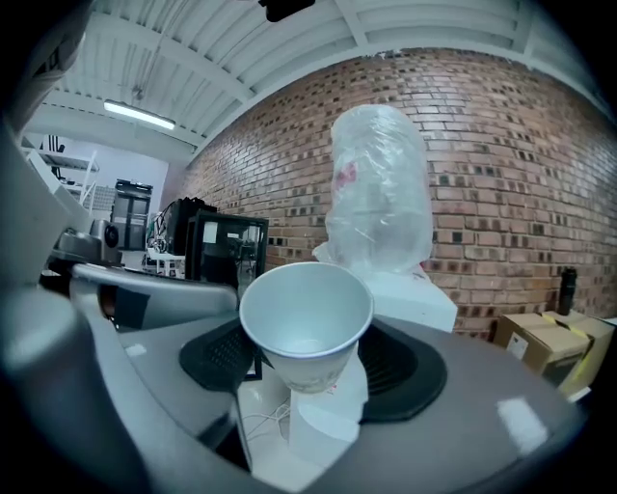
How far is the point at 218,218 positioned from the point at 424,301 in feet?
2.64

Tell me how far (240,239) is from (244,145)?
103.7cm

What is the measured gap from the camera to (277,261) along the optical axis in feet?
2.80

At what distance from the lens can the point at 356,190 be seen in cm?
27.5

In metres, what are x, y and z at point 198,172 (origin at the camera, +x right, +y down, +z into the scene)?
(-1.722, -1.099, 1.792)

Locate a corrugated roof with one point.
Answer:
(192, 49)

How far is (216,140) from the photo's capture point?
61.74 inches

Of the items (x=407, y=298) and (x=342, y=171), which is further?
(x=342, y=171)

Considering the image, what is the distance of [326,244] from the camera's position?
349 millimetres

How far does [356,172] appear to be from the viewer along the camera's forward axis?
276mm

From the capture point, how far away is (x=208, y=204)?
1.44 meters

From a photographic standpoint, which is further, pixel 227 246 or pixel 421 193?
pixel 227 246

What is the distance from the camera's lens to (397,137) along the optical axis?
0.23 m

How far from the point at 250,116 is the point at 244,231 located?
1377 mm

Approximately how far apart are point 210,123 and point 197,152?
2.007 feet

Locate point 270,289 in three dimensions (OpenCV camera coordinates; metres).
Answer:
(-0.026, 0.031, 0.093)

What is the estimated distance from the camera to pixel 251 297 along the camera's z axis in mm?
78

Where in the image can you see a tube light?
[139, 114]

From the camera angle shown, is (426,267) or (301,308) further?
(426,267)
